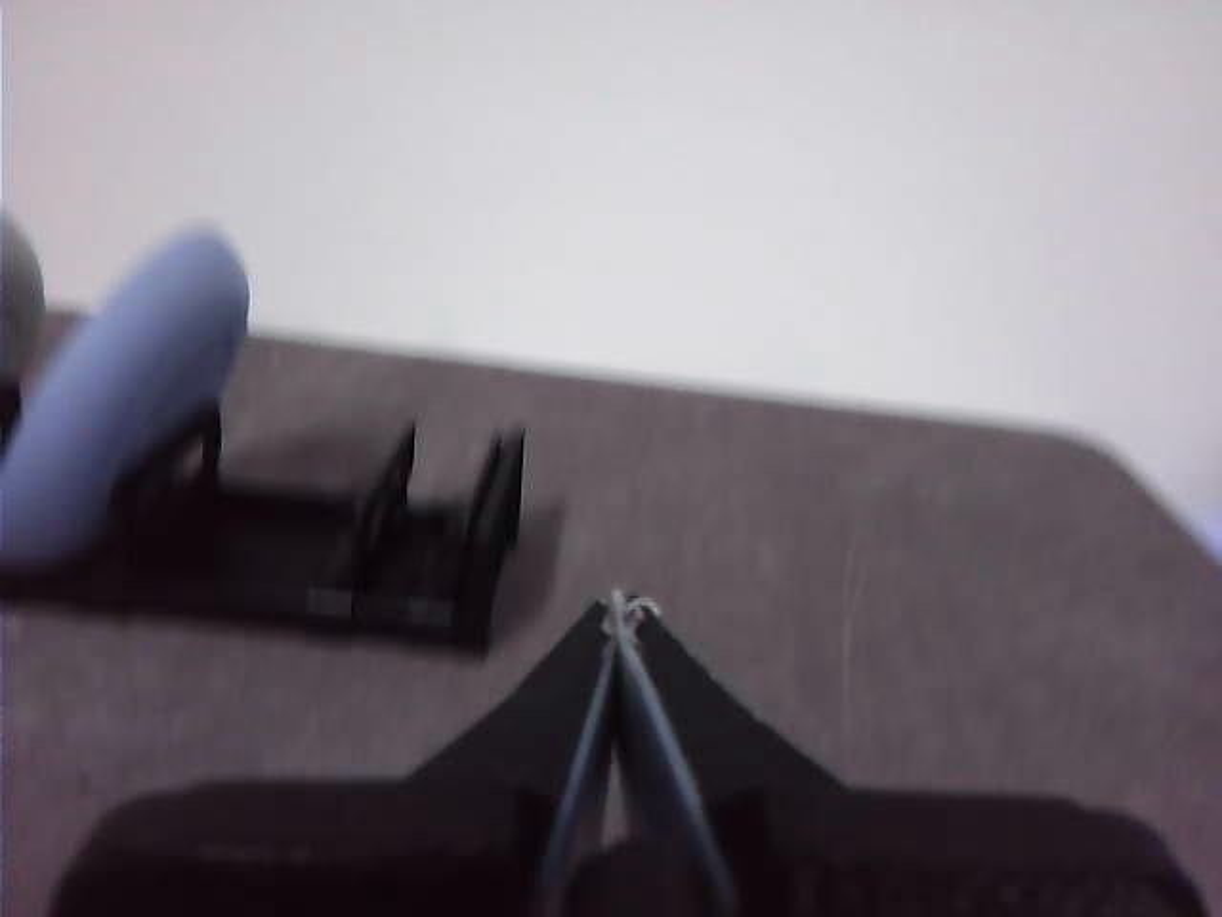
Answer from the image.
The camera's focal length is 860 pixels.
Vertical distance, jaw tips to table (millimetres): 215
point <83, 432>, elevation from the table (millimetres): 116
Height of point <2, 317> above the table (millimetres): 120
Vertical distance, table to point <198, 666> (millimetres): 0
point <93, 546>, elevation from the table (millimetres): 39
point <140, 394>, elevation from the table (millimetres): 124
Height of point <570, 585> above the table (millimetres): 0
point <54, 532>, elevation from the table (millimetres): 62
